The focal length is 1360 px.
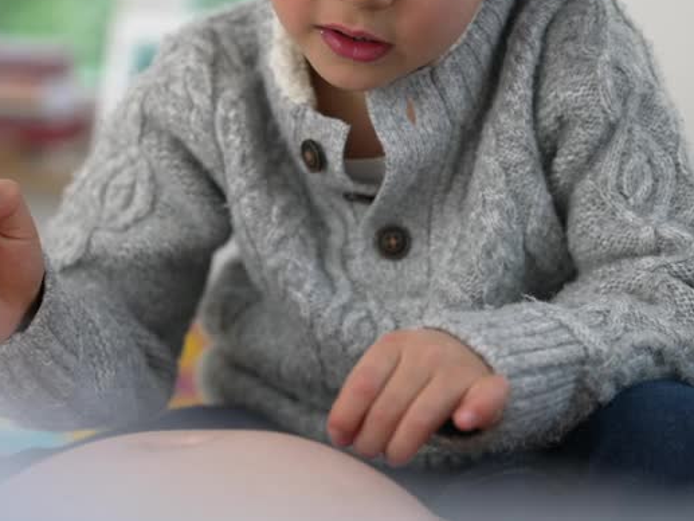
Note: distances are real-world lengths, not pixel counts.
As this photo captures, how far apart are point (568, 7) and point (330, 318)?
0.21 m

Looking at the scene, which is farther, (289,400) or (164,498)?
(289,400)

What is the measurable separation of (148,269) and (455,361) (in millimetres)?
279

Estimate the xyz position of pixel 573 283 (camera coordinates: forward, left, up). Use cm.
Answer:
(65, -11, -1)

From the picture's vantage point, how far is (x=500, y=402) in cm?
51

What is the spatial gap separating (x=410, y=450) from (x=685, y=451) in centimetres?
10

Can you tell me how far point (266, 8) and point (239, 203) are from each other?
0.39ft

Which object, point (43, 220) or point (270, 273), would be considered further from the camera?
point (43, 220)

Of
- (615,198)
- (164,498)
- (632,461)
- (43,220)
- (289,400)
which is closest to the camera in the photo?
(164,498)

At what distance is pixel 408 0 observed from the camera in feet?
1.95

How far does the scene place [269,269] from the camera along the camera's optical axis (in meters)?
0.74

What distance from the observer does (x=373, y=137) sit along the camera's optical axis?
28.8 inches

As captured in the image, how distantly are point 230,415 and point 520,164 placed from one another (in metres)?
0.23

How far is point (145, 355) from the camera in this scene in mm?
767

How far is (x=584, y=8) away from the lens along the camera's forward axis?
72 centimetres

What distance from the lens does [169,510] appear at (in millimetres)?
384

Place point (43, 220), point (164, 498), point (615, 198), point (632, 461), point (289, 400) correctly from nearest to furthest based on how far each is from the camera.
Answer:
point (164, 498) → point (632, 461) → point (615, 198) → point (289, 400) → point (43, 220)

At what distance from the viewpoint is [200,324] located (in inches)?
33.1

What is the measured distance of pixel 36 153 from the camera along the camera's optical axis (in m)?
1.91

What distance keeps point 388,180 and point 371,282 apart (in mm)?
61

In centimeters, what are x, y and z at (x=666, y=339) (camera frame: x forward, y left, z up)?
(59, -14, -3)

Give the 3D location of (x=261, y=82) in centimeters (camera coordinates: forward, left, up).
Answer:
(77, 5, 10)

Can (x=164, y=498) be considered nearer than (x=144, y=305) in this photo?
Yes
